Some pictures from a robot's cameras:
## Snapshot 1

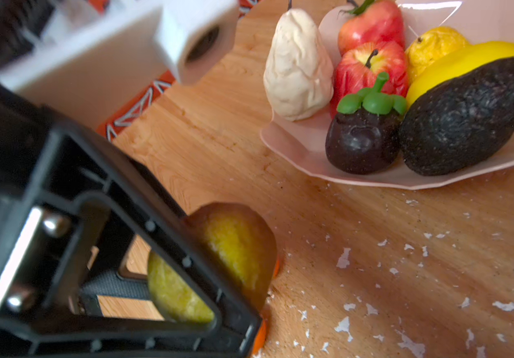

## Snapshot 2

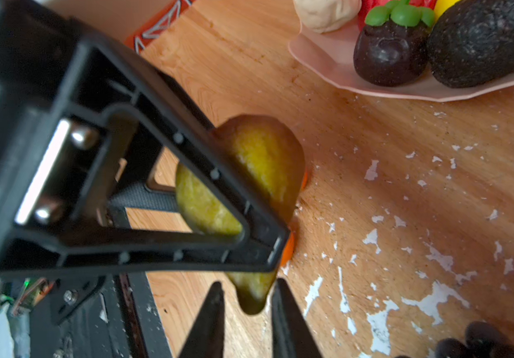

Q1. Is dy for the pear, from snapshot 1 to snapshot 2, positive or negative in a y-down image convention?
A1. Negative

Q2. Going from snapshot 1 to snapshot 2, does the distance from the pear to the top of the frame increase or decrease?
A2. Decrease

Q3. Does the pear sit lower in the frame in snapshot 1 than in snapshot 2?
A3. Yes

